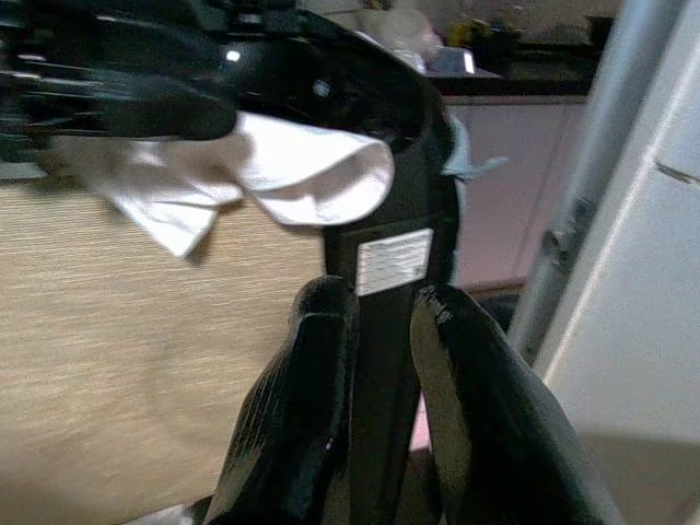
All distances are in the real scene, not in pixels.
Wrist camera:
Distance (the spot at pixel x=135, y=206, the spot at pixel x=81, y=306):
0.070 m.
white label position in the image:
x=394, y=260
